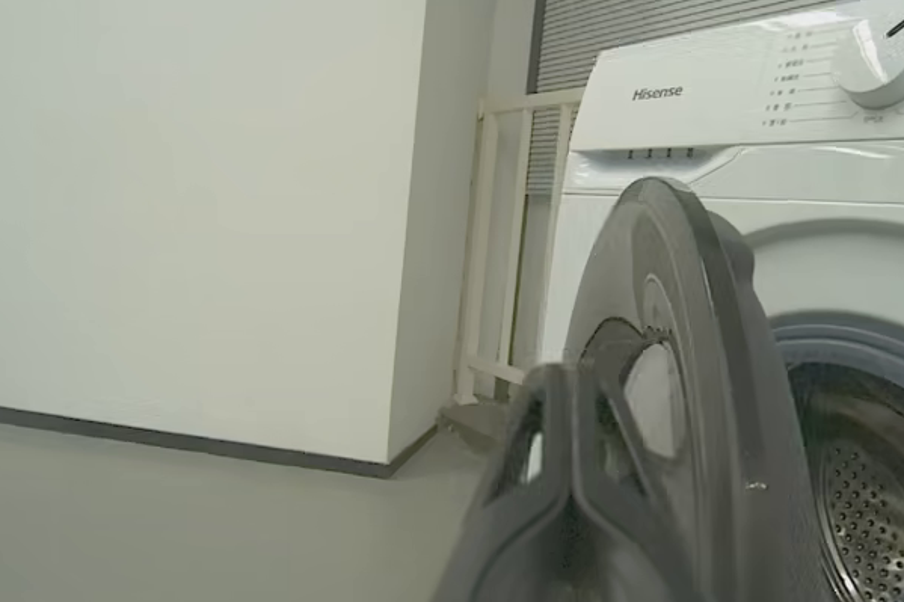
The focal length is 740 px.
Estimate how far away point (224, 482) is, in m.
1.574
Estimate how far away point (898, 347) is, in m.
0.399
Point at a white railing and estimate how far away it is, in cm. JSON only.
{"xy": [516, 210], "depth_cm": 182.6}
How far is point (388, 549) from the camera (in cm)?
136.0
